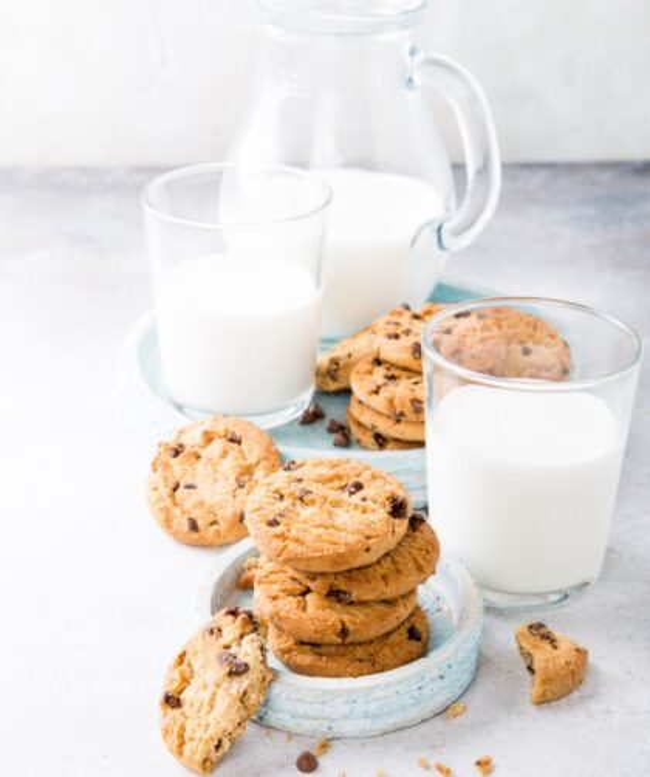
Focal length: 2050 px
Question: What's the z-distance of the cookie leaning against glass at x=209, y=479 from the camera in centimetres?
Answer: 87

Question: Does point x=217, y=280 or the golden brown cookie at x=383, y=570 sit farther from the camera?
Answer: point x=217, y=280

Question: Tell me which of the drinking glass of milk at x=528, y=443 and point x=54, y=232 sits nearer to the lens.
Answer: drinking glass of milk at x=528, y=443

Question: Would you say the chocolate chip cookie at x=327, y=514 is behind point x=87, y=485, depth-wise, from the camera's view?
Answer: no

